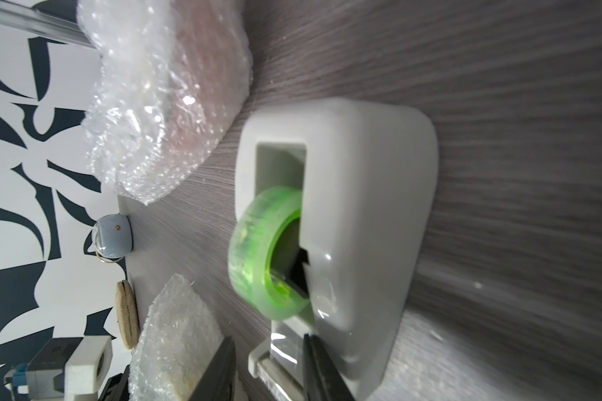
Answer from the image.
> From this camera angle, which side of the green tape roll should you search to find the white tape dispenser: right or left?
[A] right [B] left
A
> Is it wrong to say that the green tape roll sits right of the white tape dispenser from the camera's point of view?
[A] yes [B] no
A
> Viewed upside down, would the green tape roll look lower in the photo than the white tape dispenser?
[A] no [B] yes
A
